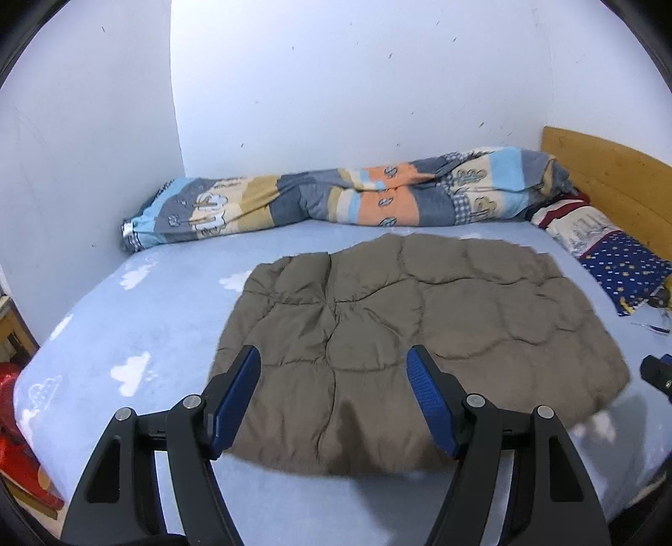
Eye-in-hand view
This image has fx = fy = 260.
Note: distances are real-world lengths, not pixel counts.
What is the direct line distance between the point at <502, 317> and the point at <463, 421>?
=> Approximately 205 millimetres.
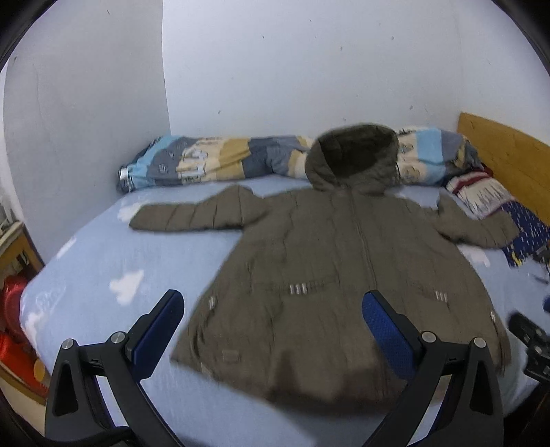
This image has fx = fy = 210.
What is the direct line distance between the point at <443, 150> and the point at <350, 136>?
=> Approximately 476 millimetres.
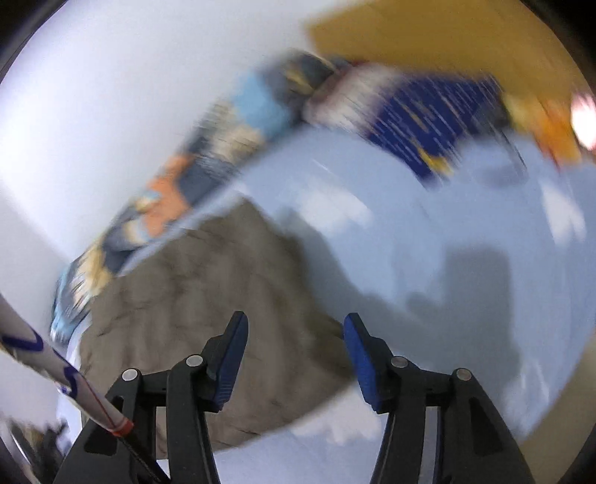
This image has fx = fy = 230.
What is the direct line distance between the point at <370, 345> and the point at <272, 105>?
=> Approximately 671 millimetres.
